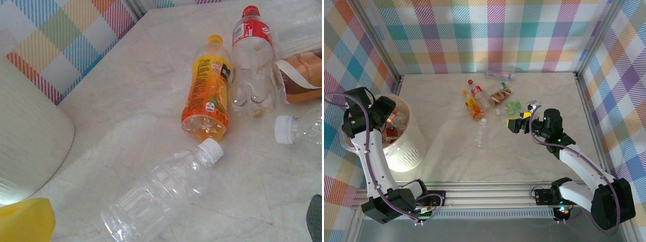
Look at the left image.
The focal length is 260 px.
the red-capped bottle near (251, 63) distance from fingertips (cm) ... 30.0
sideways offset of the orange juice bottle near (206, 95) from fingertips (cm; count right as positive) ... 3.7
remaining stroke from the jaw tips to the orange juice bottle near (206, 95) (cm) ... 25.4
